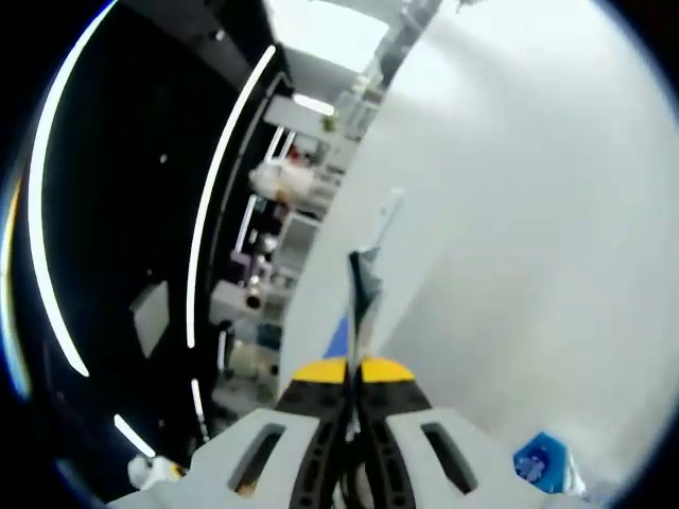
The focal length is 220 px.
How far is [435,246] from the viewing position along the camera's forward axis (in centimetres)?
21.4

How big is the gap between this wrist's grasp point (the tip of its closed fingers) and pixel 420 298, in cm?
10.1

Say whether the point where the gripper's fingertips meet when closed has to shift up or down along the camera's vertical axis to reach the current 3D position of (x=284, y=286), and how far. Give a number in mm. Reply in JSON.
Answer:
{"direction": "down", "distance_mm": 327}

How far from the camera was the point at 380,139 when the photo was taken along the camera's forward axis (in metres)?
0.566

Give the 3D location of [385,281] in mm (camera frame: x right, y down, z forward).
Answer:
(45, 30, 287)

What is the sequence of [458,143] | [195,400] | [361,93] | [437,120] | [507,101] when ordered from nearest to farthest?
[507,101], [458,143], [437,120], [361,93], [195,400]

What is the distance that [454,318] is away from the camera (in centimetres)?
16.0

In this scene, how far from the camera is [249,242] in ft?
17.324

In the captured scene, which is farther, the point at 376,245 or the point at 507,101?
the point at 376,245

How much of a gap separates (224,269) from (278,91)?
464.7 centimetres

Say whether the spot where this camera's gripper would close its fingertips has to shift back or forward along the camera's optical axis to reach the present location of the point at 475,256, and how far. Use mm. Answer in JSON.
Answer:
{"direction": "forward", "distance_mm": 33}

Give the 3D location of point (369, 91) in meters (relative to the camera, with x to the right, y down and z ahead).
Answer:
(0.244, -2.186, 2.362)

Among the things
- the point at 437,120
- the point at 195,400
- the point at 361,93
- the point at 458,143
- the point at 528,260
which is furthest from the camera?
the point at 195,400

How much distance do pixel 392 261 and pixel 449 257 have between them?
104mm

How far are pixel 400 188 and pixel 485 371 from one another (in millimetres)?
290

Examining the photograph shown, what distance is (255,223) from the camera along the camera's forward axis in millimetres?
3223

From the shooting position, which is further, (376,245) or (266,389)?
(266,389)

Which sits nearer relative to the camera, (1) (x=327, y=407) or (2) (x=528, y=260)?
(1) (x=327, y=407)

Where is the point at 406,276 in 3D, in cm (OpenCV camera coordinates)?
(6.2, 2.0, 24.6)

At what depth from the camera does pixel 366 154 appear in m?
0.652

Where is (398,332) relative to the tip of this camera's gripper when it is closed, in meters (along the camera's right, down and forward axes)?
(0.038, 0.022, 0.096)

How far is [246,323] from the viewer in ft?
10.582

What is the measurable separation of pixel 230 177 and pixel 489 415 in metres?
5.409

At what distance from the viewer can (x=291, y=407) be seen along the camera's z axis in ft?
0.204

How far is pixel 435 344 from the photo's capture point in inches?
6.63

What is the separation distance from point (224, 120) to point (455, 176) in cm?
434.1

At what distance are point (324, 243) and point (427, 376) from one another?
662mm
